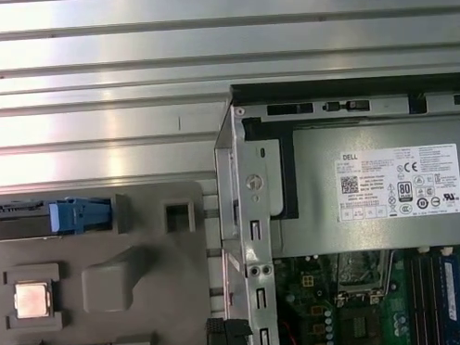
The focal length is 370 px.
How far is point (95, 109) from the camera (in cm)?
38.0
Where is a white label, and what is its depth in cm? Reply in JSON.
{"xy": [406, 181], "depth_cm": 22.3}
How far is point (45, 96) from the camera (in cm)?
37.9
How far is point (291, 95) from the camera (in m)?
0.210
